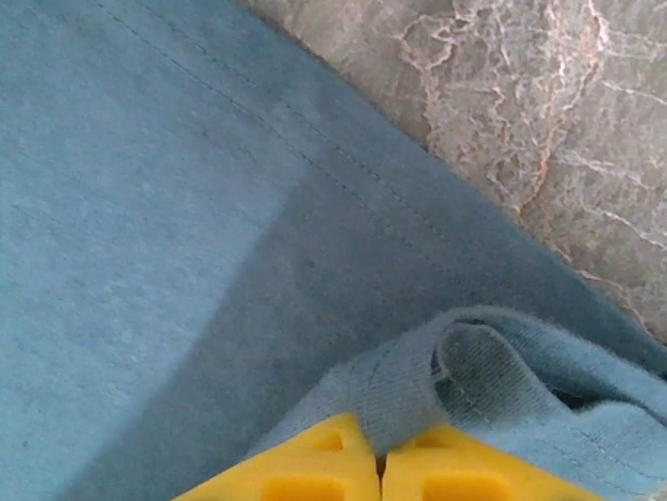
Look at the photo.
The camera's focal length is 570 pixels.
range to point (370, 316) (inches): 5.4
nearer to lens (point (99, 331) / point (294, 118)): point (294, 118)
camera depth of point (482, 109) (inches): 4.6
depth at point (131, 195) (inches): 5.6
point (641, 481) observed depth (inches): 5.0
